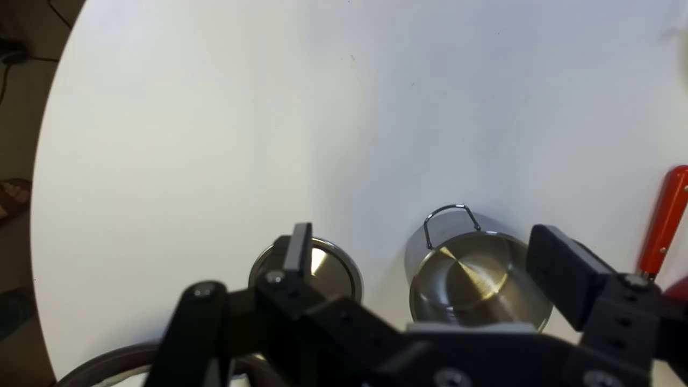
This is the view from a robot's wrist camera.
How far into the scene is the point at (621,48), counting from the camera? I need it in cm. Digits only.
28.9
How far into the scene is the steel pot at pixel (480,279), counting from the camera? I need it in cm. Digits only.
31.3
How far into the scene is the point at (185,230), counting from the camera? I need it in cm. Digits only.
34.8
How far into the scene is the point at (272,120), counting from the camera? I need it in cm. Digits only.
32.0
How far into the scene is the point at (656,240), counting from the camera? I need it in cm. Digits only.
30.7
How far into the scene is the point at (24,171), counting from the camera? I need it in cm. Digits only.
116.5
